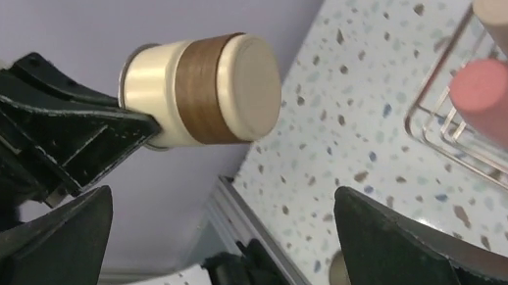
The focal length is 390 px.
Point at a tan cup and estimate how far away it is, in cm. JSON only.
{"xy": [211, 91], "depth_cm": 21.0}
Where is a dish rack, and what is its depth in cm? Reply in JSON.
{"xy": [432, 121], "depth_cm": 52.6}
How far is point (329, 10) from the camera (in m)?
0.73
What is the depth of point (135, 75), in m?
0.23
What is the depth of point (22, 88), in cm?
25.2
